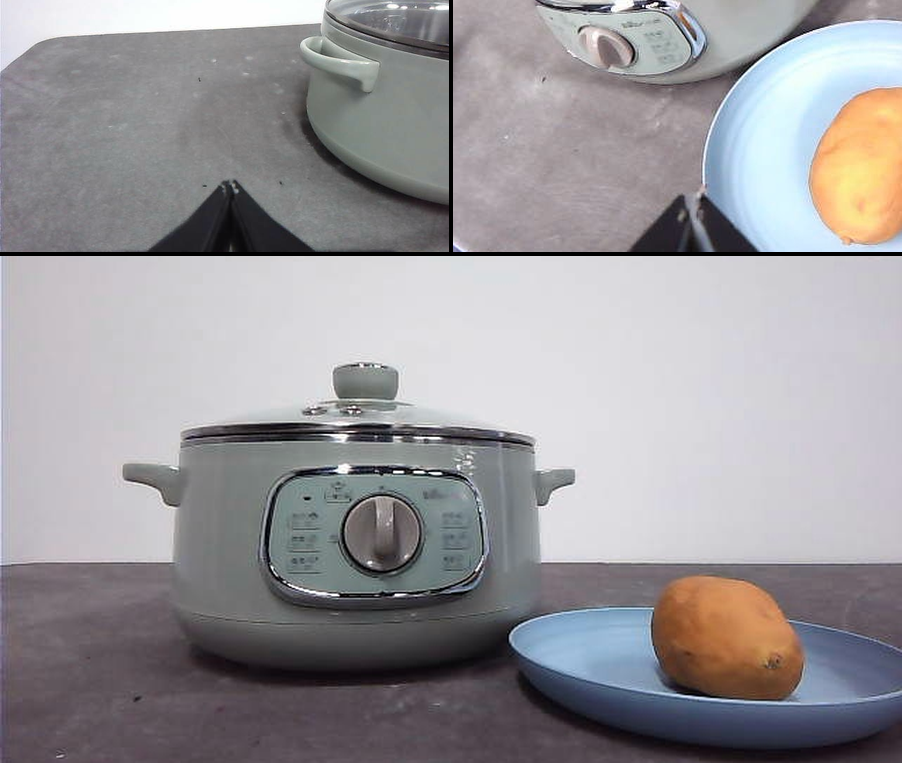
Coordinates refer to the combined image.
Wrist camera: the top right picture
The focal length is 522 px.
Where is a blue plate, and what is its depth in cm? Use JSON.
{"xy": [764, 133], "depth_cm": 37.3}
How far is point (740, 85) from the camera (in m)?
0.374
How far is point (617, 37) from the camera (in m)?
0.344
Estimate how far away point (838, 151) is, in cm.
29.2
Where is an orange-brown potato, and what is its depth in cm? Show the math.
Pixel: (871, 163)
Endpoints: (845, 243), (897, 87)
Size in the image = √((897 - 845)² + (243 - 87)²) = 164 px
Actual size ≈ 9.4 cm
Depth = focal length · actual size / size in the image = 522 · 9.4 / 164 = 29.9 cm
